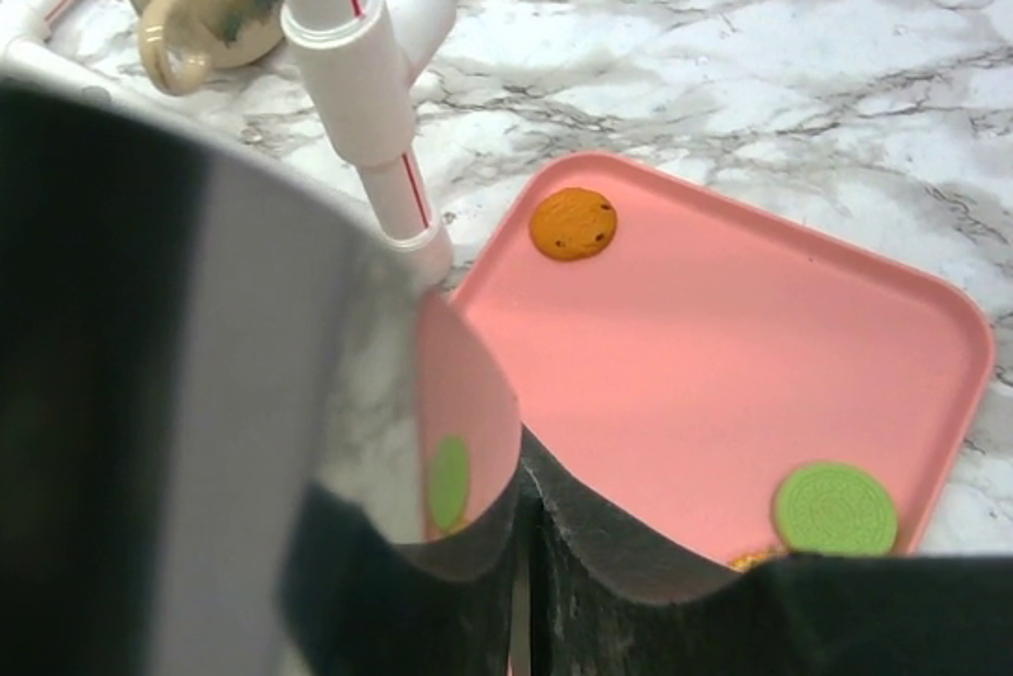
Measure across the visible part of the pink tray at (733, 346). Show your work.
Physical span ≈ 22.1 cm
Edges: (466, 280), (949, 467)
Span in the image = √((949 − 466)² + (467 − 280)²) = 518 px
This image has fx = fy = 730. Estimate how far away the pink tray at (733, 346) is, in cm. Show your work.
Depth = focal length × physical span ÷ span in the image = 730 × 22.1 ÷ 518 = 31.1 cm
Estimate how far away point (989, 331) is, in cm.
30.5
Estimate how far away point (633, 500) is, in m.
0.316
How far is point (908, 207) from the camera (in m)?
0.348
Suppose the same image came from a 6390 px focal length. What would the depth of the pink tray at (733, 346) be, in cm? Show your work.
Depth = focal length × physical span ÷ span in the image = 6390 × 22.1 ÷ 518 = 272.6 cm
